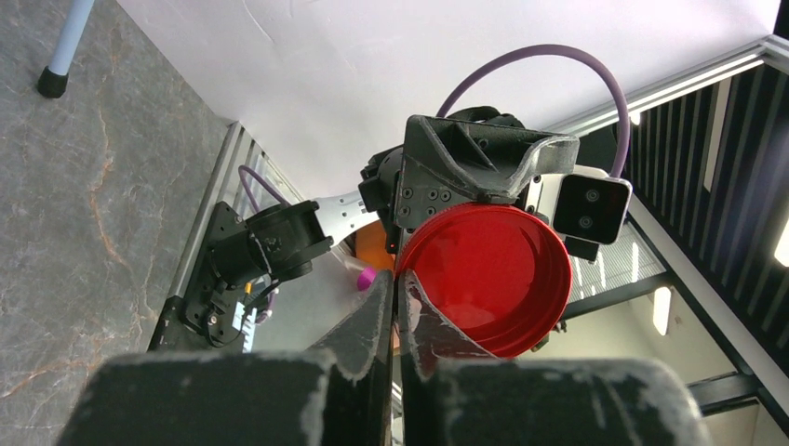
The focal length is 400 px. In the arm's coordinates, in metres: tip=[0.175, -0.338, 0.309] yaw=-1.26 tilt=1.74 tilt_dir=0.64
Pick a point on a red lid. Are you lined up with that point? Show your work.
Red lid: at (486, 257)
Going straight down, the gripper lands at: (395, 274)
Offset right in the image ≈ 0.014 m
Offset up in the image ≈ 0.006 m
Image right, in the arm's axes = (cos(yaw), sin(yaw)) = (cos(-1.26), sin(-1.26)) = (0.306, -0.952)
Image up, in the arm's axes = (-sin(yaw), cos(yaw)) = (0.952, 0.306)
Move = offset right × image right + offset up × image up = 0.014 × (0.306, -0.952) + 0.006 × (0.952, 0.306) = (0.010, -0.011) m
Goal = tip + move = (0.175, -0.338) + (0.010, -0.011) = (0.185, -0.349) m
Distance to move = √(0.010² + (-0.011)²) = 0.015 m
Lined up (within 0.02 m)? 0.015 < 0.02, so yes
